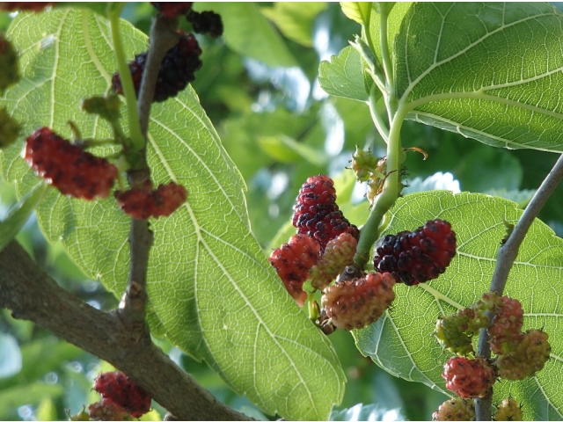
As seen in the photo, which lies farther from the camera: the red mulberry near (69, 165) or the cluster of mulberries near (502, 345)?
cluster of mulberries
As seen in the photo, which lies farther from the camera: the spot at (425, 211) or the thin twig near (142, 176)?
spot at (425, 211)
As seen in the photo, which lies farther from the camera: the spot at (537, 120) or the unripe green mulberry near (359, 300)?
spot at (537, 120)
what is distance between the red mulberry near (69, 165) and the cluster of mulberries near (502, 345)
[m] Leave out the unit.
0.126
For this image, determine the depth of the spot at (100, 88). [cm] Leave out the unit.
32.8
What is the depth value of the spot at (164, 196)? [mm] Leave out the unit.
261
